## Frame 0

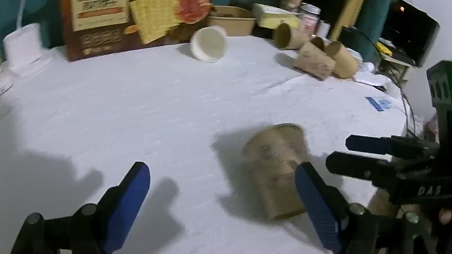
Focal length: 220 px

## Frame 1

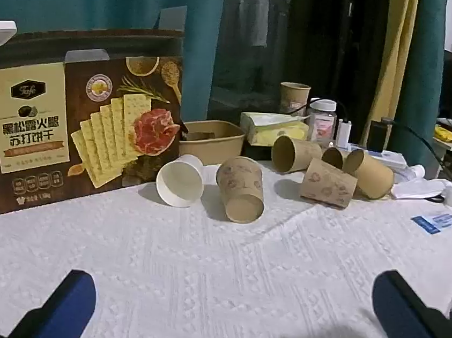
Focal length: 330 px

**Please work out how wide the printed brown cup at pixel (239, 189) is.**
2.4 in

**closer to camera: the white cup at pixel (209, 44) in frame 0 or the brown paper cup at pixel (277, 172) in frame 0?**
The brown paper cup

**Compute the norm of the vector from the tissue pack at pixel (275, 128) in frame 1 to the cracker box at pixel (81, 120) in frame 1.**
14.7 in

